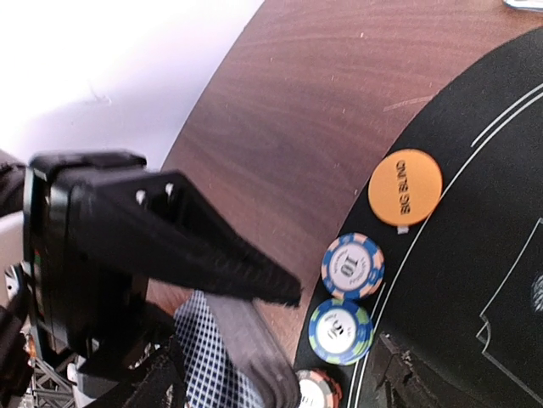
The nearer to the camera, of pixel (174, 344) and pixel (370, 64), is pixel (174, 344).
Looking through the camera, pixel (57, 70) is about 35 cm away.
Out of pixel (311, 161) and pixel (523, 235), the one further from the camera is pixel (311, 161).
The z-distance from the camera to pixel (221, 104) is 38 cm.
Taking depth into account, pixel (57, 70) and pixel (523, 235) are 60 cm apart.
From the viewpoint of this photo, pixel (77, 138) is 42 cm away.
